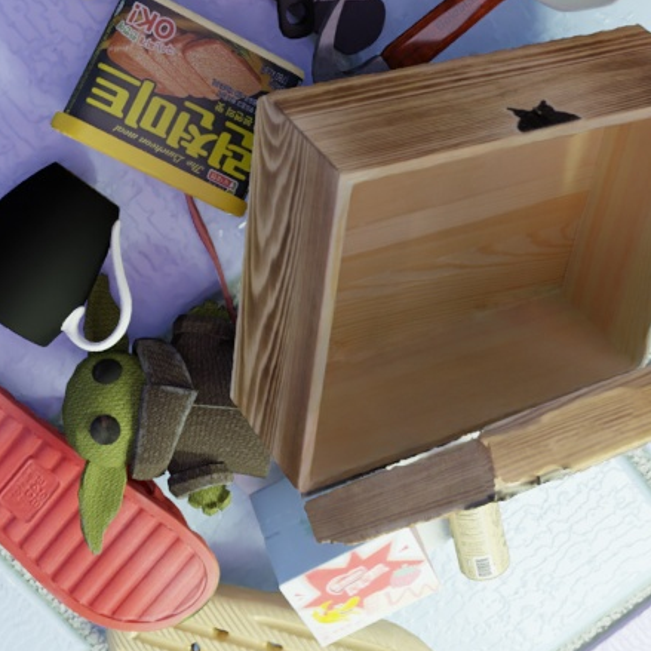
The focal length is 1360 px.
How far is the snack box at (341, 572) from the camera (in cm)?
91.9
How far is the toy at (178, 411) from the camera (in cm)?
89.2
